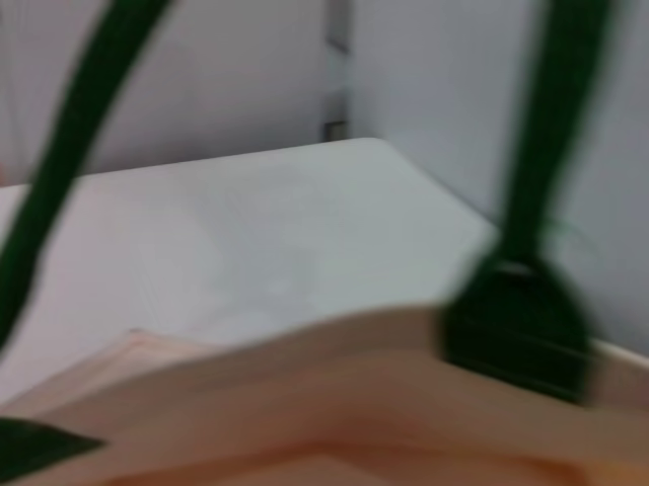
Input: Which one is deeper in the image, the surface at <68, 248> or the surface at <431, 128>?
Output: the surface at <431, 128>
Input: Guess how far the surface at <225, 219> is from the lens.
Output: 58.9 centimetres
Input: how much deeper in the frame is the surface at <176, 68> than the surface at <110, 217>
Output: 11.1 centimetres
